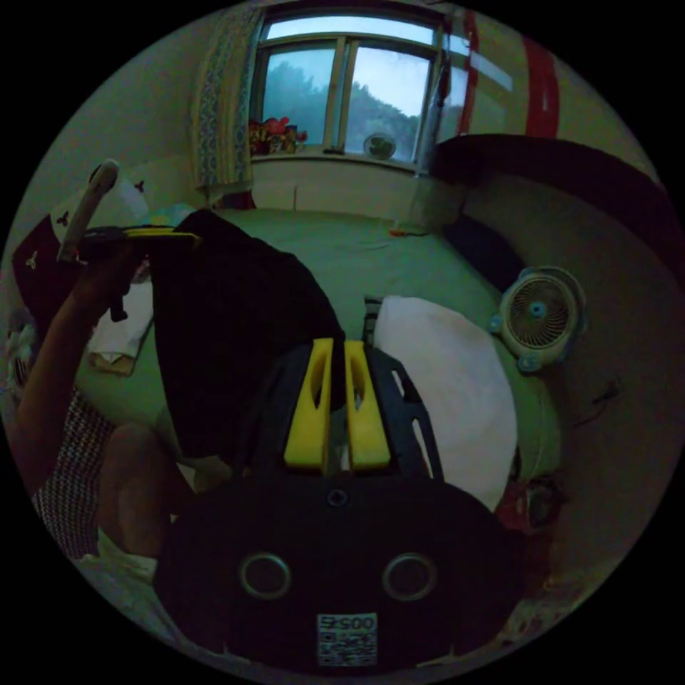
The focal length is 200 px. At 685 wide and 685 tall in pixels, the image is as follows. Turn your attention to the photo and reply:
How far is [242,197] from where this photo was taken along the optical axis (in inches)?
66.45

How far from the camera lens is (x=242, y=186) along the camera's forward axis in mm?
1605

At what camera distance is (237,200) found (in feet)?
5.60
